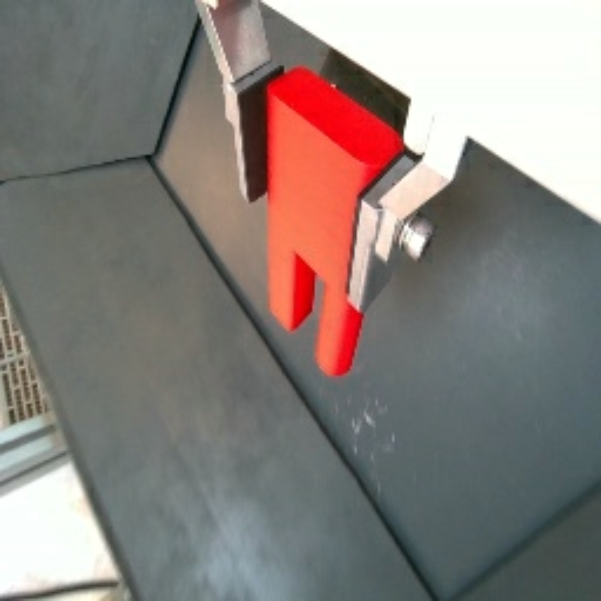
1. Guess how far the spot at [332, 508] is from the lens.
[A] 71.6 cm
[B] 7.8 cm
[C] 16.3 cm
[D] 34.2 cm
[D]
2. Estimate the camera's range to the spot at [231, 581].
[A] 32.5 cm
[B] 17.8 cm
[A]
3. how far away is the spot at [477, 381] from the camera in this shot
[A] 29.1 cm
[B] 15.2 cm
[A]
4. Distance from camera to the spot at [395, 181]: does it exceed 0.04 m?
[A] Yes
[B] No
[A]
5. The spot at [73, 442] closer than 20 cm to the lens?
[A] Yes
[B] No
[B]
